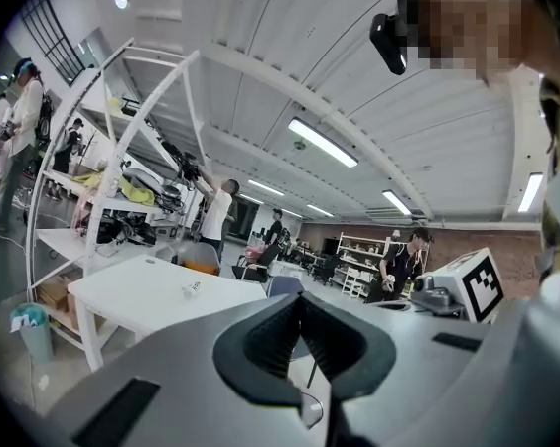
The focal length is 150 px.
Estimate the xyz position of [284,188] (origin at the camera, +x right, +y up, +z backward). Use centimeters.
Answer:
(14.7, 121.5, -513.8)

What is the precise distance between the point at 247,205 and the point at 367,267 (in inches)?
177.71

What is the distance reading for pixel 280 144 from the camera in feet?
9.493

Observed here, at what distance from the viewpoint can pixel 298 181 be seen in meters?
4.433

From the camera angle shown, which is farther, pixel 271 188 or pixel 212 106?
pixel 271 188

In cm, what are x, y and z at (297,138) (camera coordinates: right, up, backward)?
(29.7, 158.0, -251.9)

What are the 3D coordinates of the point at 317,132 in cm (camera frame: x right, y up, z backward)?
(47.5, 121.9, -175.8)

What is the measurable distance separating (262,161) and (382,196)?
11.018ft

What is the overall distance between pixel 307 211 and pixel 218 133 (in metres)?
3.893

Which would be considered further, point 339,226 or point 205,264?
point 339,226

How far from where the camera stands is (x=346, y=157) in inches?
78.72

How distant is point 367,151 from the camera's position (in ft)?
6.225

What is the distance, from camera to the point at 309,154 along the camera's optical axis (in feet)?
9.451

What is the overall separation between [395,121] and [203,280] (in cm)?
258.6

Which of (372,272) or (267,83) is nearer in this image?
(267,83)

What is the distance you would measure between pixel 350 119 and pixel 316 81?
0.703 m

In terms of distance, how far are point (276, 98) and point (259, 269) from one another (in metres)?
2.697

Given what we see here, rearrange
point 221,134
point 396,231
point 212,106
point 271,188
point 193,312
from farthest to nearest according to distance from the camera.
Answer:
point 271,188
point 396,231
point 221,134
point 212,106
point 193,312

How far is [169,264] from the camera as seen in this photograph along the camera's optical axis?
0.830m

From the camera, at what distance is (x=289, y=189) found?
5.363m

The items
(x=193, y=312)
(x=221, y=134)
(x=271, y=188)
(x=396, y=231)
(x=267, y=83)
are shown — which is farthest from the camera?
(x=271, y=188)

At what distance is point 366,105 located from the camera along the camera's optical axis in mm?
1355

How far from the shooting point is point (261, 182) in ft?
16.317
